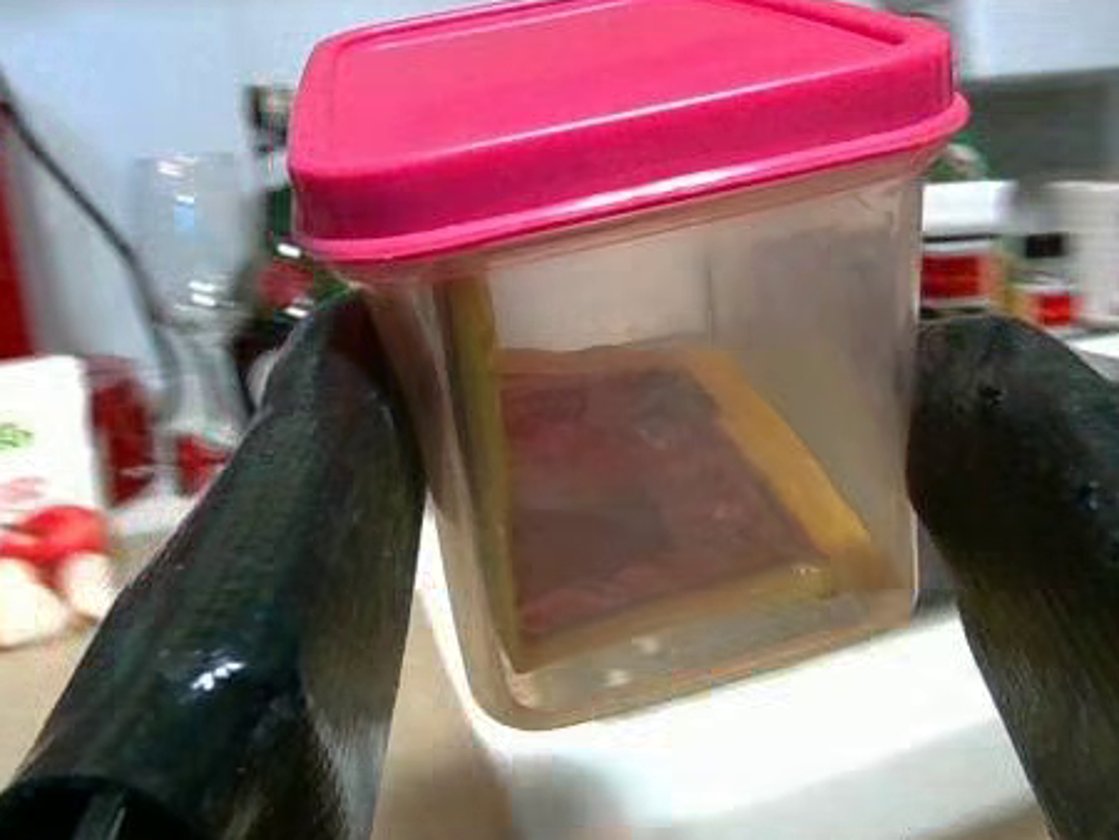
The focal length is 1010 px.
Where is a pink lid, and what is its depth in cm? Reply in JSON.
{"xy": [523, 118], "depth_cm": 7.9}
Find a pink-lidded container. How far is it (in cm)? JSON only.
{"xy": [617, 210], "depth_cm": 7.7}
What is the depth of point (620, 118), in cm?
7.5
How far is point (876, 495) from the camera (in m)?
0.101
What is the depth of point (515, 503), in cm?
9.4
